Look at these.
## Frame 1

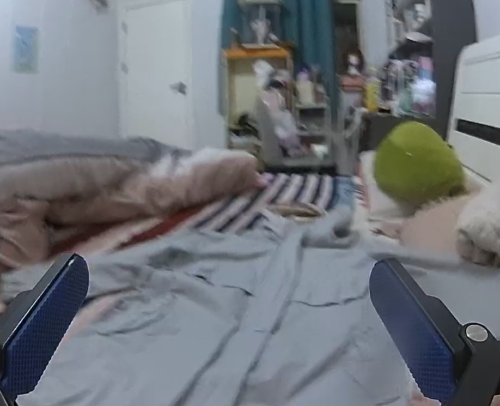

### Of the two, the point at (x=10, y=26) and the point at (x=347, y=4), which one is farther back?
The point at (x=347, y=4).

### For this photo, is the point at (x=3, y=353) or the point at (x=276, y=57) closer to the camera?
The point at (x=3, y=353).

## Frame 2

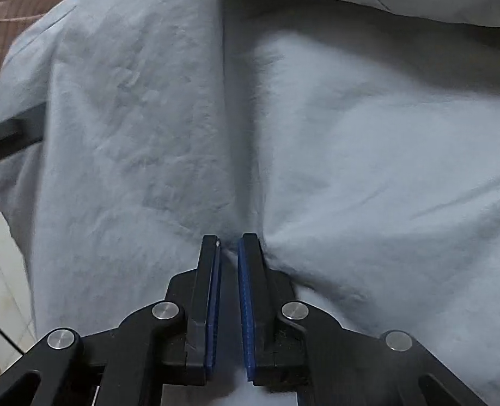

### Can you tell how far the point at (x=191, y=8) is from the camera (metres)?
0.11m.

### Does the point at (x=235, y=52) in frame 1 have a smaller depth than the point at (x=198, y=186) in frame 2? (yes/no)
No.

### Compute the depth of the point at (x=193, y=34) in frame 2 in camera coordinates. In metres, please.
0.11m.

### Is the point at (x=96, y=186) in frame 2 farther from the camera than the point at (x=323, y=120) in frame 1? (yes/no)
No.

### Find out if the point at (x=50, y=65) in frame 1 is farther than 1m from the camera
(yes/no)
Yes.

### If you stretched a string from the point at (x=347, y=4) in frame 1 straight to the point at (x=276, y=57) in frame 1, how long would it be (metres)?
0.98m.

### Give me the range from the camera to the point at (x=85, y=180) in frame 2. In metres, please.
0.12m.

